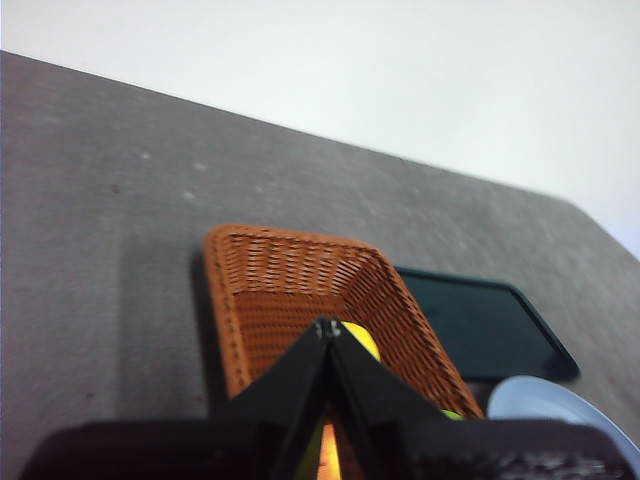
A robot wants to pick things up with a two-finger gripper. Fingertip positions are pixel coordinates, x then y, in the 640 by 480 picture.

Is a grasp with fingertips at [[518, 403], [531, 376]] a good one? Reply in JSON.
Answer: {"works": false, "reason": "slips"}

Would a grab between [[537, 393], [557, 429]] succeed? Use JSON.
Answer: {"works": false, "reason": "finger_hits_object"}

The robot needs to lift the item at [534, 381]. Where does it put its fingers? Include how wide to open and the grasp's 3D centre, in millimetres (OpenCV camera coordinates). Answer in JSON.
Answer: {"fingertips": [[532, 375], [552, 412]], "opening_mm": 47, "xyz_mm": [233, 166, 496]}

